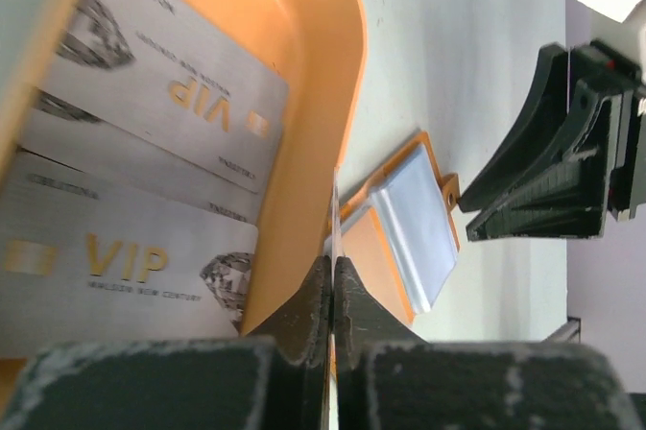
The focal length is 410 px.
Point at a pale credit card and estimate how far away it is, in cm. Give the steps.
Location: (151, 68)
Edges: (70, 23), (281, 124)
Span in pixels = √((281 − 70)² + (124 − 23)²) = 234 px
Physical span ≈ 8.9 cm
Depth = focal length × physical span / span in pixels = 410 × 8.9 / 234 = 15.6 cm
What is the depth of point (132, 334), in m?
0.135
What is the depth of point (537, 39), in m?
0.514
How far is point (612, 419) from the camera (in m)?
0.030
